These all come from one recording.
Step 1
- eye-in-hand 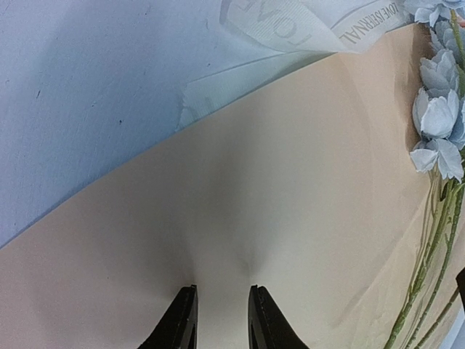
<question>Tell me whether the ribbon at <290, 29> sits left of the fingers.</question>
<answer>No.</answer>
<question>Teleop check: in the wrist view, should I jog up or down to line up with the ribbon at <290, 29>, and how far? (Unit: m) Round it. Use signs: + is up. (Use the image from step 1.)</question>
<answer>+0.10</answer>
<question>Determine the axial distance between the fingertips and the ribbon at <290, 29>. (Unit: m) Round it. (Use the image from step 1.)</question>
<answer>0.06</answer>
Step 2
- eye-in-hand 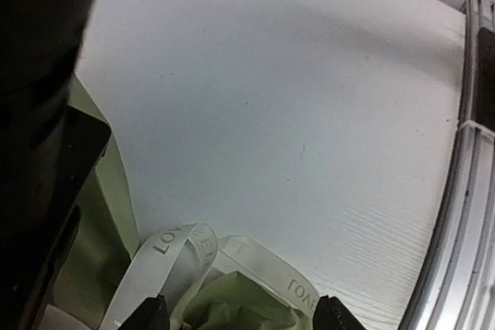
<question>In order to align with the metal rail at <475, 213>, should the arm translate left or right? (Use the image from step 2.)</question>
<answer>right</answer>
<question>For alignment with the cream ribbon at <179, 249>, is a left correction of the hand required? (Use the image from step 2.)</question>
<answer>Yes.</answer>
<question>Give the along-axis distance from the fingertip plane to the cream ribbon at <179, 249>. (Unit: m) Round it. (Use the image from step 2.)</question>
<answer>0.08</answer>
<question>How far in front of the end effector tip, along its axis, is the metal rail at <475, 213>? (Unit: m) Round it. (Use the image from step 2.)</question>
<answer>0.14</answer>
